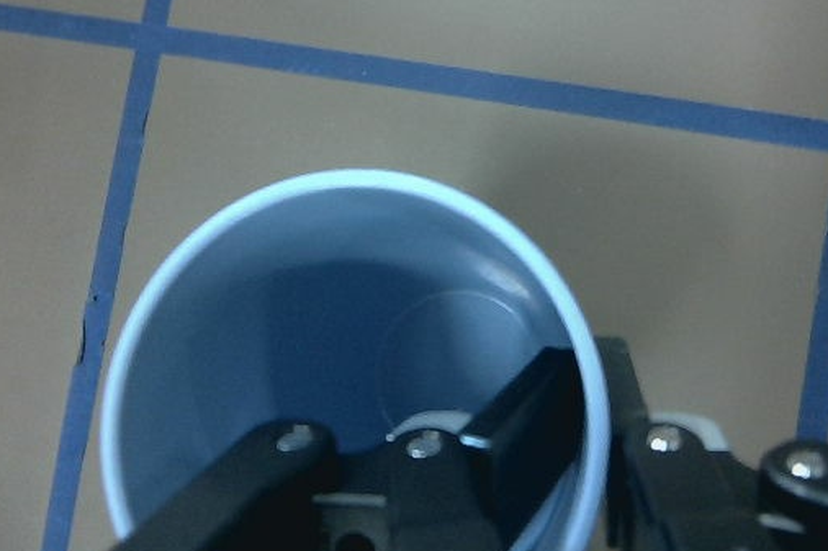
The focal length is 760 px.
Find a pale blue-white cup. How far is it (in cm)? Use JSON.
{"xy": [354, 303], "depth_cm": 19.8}
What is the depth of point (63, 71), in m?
0.273
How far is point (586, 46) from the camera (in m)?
0.250
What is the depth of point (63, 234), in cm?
26.6
